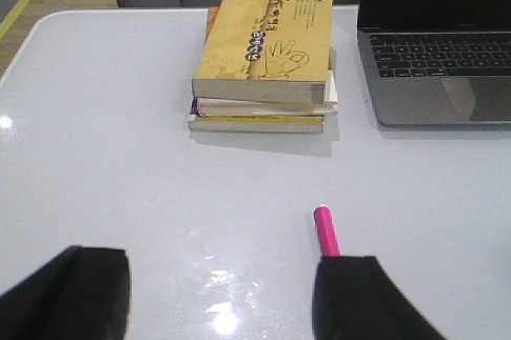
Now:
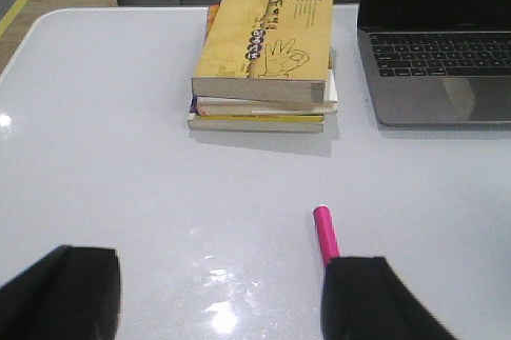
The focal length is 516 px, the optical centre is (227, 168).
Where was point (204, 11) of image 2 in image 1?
[205, 12]
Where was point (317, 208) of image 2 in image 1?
[318, 209]
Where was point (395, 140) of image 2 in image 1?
[395, 141]
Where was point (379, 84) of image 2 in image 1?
[379, 85]
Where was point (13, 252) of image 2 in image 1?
[14, 253]
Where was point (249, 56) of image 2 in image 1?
[249, 57]
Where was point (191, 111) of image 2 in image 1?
[191, 112]
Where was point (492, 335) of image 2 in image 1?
[493, 335]
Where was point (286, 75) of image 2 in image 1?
[286, 76]
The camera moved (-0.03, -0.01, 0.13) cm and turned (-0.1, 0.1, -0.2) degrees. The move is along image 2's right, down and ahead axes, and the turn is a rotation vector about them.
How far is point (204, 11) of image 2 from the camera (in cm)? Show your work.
In image 1: (205, 12)
Lens distortion: small
Without the rotation = (205, 12) rotated by (0.1, -0.1, 0.2) degrees = (205, 11)
Shift in x = 205 - 204 = 1 px, too small to triangulate
Depth ≈ 80.2 cm
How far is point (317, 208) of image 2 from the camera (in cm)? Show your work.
In image 1: (318, 209)
Lens distortion: small
Without the rotation = (318, 209) rotated by (0.1, -0.1, 0.2) degrees = (317, 208)
Shift in x = 317 - 317 = 0 px, too small to triangulate
Depth ≈ 48.0 cm
